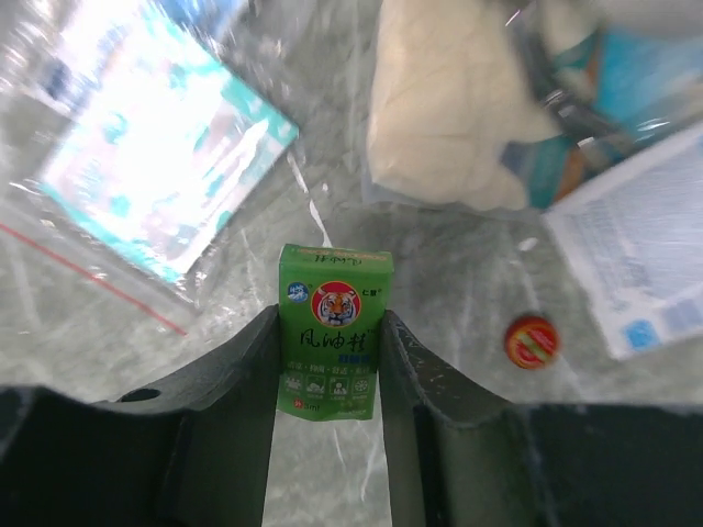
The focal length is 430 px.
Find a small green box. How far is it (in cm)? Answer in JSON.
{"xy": [333, 290], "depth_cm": 13.0}
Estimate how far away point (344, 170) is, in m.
0.187
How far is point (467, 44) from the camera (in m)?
0.167
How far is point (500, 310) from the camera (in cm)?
20.7
